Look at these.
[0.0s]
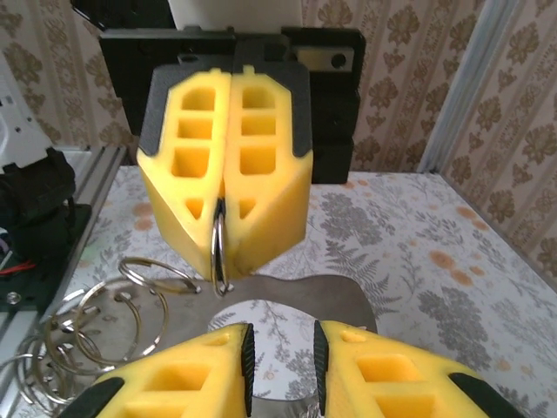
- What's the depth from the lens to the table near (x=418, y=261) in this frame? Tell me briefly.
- Approximately 54.2 cm.
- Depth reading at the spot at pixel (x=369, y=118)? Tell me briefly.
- 77.7 cm.
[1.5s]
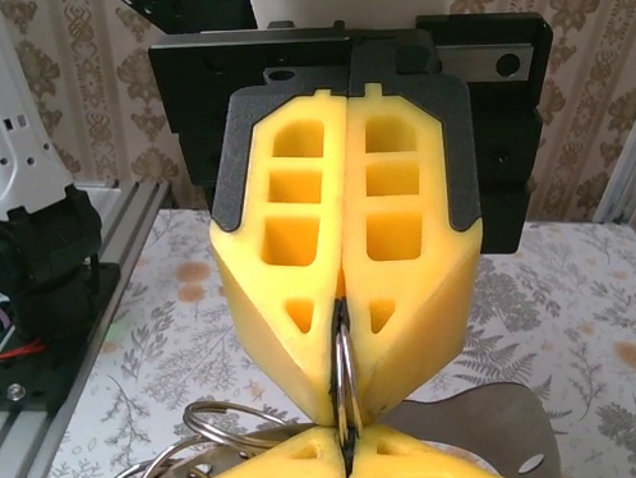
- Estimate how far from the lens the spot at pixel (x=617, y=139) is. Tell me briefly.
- 76.1 cm from the camera.
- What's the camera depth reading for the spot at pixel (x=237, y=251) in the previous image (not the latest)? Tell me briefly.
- Roughly 8.7 cm.
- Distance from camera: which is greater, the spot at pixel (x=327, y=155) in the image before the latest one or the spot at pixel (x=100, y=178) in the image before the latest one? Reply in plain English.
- The spot at pixel (x=100, y=178) in the image before the latest one.
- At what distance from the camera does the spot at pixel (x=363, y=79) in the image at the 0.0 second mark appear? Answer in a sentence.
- The depth is 72.0 cm.
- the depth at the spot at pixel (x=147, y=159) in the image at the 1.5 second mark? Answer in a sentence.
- It's roughly 74.8 cm from the lens.
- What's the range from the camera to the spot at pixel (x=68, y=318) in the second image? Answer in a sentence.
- I'd estimate 46.5 cm.
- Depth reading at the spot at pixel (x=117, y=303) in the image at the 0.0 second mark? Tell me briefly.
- Estimated at 41.3 cm.
